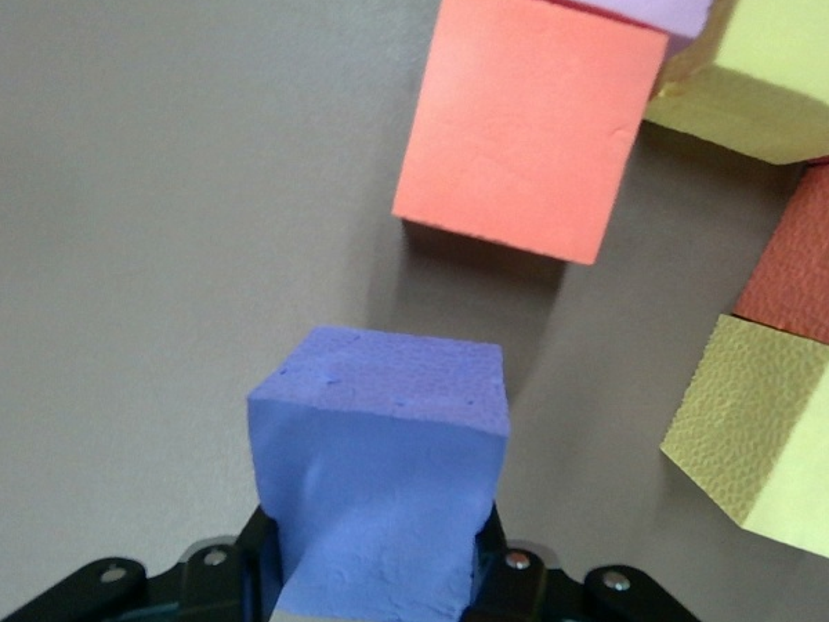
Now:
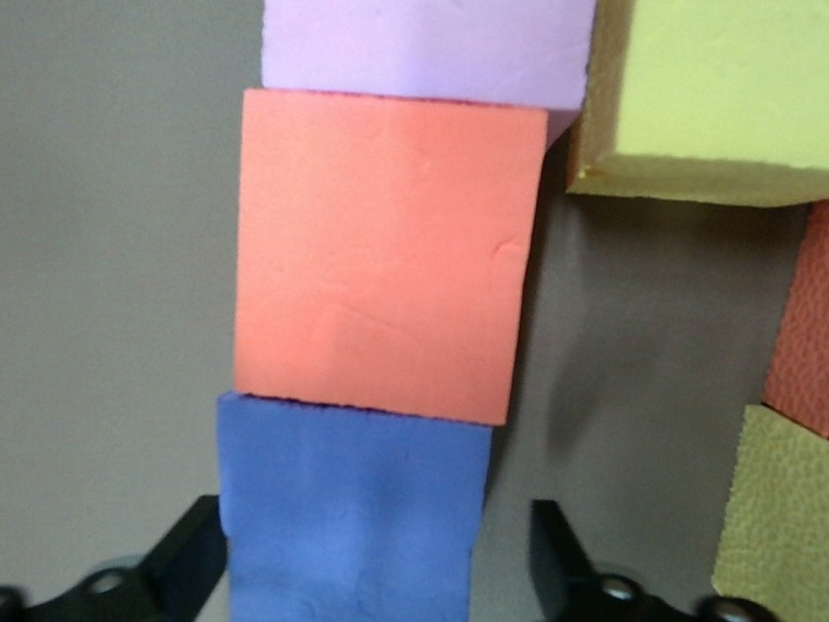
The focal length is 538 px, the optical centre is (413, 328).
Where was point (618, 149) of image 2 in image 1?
[715, 62]
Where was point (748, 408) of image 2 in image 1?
[721, 316]
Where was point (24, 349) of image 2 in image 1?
[133, 138]
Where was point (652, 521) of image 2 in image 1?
[629, 393]
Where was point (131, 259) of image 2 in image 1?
[257, 80]
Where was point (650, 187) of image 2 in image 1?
[705, 118]
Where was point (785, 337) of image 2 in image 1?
[762, 266]
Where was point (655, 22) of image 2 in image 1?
out of view
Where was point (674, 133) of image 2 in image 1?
[757, 59]
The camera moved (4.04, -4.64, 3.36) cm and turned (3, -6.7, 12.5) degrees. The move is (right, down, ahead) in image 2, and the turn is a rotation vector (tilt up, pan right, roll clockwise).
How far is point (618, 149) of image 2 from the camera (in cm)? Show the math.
In image 1: (715, 62)
Lens distortion: small
With the camera's turn undone = (715, 62) rotated by (-3, 6.7, -12.5) degrees = (726, 12)
Parallax in y = 12 - 149 = -137 px
Pixels from centre = 12 - 328 = -316 px
Depth = (focal length * move down - pixels from centre * move ahead) / parallax = (538 * (-4.64) - (-316) * 3.36) / (-137) = (-2496.32 - (-1061.76)) / (-137) = -1434.56 / (-137) = 10.5 cm
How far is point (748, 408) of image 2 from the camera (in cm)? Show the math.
In image 1: (721, 316)
Lens distortion: small
With the camera's turn undone = (721, 316) rotated by (-3, 6.7, -12.5) degrees = (801, 266)
Parallax in y = 266 - 408 = -142 px
Pixels from centre = 266 - 328 = -62 px
Depth = (focal length * move down - pixels from centre * move ahead) / parallax = (538 * (-4.64) - (-62) * 3.36) / (-142) = (-2496.32 - (-208.32)) / (-142) = -2288 / (-142) = 16.1 cm
